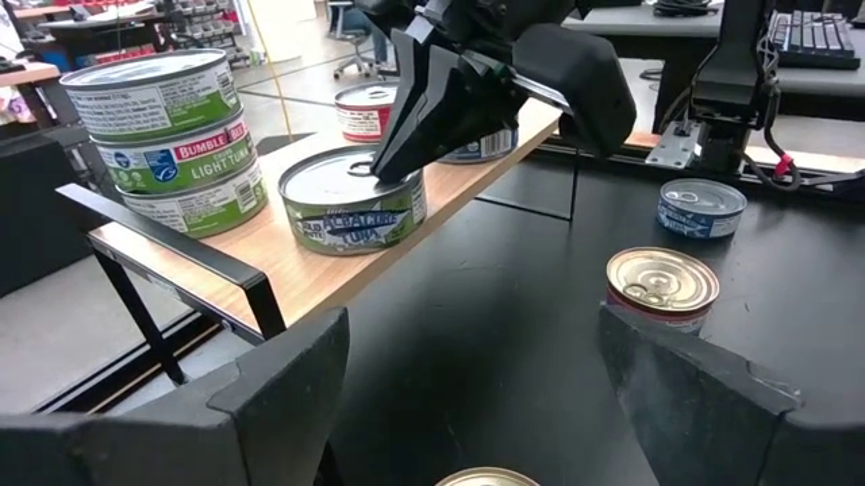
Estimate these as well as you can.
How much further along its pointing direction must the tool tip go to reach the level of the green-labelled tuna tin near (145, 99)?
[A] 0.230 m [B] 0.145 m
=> B
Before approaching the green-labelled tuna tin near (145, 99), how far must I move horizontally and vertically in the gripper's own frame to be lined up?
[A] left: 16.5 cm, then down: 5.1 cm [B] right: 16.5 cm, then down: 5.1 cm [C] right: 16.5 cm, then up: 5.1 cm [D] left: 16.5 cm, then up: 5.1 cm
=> D
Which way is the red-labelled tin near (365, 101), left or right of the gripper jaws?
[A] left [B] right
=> A
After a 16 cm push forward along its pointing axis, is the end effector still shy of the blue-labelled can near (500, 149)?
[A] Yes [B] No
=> A
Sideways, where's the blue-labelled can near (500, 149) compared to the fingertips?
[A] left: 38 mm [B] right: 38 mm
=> B
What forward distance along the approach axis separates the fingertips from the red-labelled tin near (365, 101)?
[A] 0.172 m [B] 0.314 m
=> B
